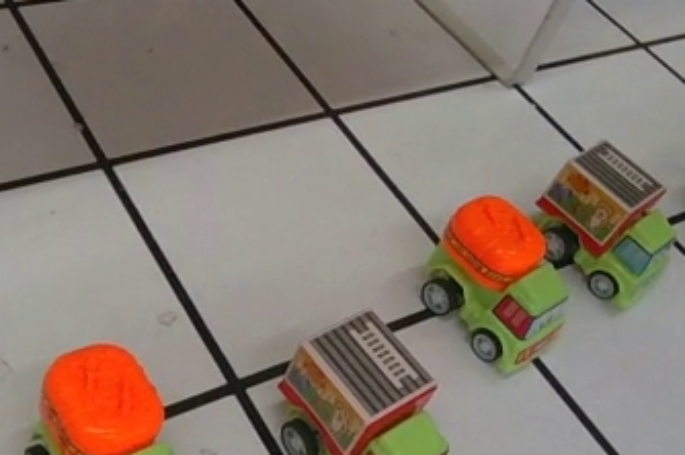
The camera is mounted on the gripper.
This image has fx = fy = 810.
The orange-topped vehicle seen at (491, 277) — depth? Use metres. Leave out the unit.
0.255

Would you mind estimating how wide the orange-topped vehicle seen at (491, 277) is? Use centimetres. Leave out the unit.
4.9

